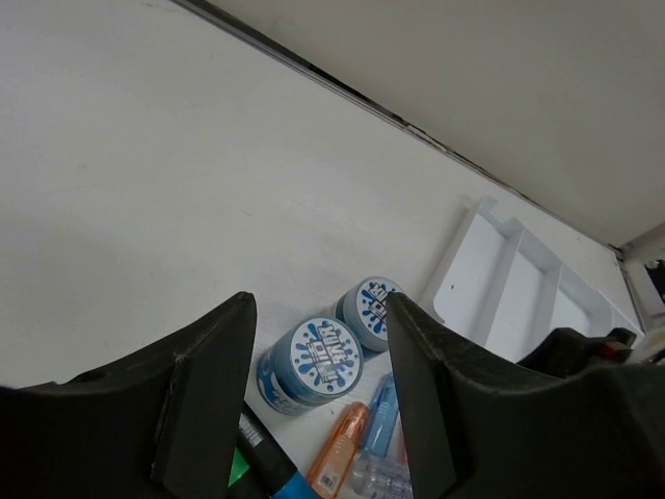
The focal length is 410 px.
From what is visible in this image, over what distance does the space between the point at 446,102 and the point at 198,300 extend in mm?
497

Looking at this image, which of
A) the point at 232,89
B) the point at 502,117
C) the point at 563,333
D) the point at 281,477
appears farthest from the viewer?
the point at 502,117

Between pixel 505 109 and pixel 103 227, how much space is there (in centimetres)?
58.4

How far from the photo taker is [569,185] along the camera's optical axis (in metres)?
0.734

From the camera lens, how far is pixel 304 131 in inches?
20.54

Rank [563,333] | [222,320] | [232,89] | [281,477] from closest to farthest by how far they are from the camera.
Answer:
1. [222,320]
2. [563,333]
3. [281,477]
4. [232,89]

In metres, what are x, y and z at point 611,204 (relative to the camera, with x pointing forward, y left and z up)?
(0.759, -0.521, 0.096)

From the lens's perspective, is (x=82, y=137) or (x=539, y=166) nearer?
(x=82, y=137)

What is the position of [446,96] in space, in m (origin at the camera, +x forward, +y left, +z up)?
(0.627, -0.172, 0.247)

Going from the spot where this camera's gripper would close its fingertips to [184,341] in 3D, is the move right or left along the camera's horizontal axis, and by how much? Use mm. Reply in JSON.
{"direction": "left", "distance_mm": 30}

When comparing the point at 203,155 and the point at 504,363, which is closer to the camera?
the point at 504,363

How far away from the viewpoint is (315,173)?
1.618 feet

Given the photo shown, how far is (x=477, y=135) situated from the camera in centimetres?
67.7

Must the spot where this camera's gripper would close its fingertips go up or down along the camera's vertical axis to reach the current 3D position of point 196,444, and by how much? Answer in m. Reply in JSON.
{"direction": "down", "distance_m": 0.025}

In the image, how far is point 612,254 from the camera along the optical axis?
2.629 feet

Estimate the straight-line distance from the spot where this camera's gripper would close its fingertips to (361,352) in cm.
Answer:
18.4

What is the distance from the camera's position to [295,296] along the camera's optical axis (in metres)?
0.395

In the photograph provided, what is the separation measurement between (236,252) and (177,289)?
0.068 meters

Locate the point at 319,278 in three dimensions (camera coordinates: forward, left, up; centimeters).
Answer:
(42.0, 1.6, -2.3)

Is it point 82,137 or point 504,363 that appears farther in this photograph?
point 82,137

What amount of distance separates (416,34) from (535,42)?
6.37 inches

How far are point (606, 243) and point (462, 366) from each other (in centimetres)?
93.6

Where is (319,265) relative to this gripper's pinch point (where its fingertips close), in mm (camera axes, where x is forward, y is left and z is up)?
(278, 11, 5)

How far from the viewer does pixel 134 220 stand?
1.160 feet

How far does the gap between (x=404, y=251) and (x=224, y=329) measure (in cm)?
41.3

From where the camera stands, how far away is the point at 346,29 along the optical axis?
22.28 inches

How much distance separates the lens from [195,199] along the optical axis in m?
0.394
